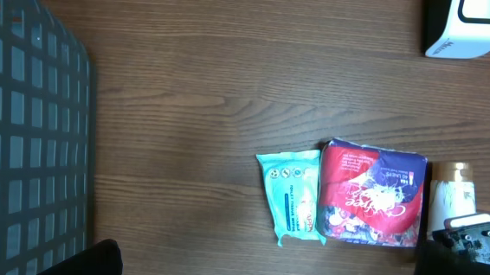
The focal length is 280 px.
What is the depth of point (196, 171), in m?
0.400
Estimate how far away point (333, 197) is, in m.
0.348
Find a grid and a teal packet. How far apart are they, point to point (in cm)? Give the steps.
Grid: pixel (38, 81), depth ~ 25.5 cm
Teal packet: pixel (290, 168), depth ~ 37.8 cm
Gap across the image ~ 25.7 cm
Depth gap = 37.8 - 25.5 = 12.3 cm
Total distance = sqrt(gap across the image**2 + depth gap**2) = sqrt(25.7**2 + 12.3**2) = 28.5 cm
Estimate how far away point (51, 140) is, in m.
0.277
